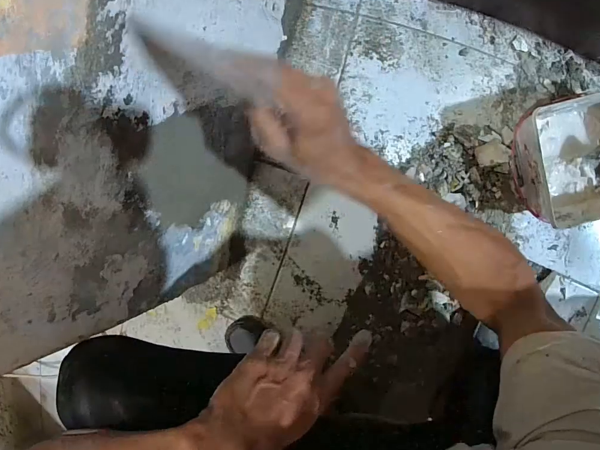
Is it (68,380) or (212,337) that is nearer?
(68,380)

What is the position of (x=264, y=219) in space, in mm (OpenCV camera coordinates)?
(-62, -9, 648)

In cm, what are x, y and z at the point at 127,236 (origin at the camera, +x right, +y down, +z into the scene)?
(-18.1, 1.4, 36.2)

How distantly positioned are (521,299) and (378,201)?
0.573 feet

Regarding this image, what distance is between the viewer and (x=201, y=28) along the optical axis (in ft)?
1.159

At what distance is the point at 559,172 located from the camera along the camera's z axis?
1.588ft

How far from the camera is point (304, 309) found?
649mm

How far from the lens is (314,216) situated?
625 mm

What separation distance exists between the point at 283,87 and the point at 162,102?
0.462 ft

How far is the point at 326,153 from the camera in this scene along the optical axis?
1.026ft

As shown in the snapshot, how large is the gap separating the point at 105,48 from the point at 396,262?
19.81 inches

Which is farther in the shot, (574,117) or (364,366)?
(364,366)

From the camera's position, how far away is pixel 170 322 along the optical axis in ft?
2.377

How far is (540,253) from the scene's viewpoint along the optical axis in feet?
1.767

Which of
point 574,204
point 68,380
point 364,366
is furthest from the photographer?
point 364,366

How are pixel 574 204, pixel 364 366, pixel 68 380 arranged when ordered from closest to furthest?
pixel 68 380 → pixel 574 204 → pixel 364 366

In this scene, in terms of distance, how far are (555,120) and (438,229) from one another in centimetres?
37.6

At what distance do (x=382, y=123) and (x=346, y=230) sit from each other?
18.6cm

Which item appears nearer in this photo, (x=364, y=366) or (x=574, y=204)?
(x=574, y=204)

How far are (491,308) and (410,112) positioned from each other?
35.4 centimetres

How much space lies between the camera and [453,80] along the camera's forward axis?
54.4 centimetres

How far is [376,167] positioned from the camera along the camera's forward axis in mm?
346

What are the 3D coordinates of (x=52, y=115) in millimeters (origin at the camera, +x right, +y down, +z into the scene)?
(-175, -79, 214)
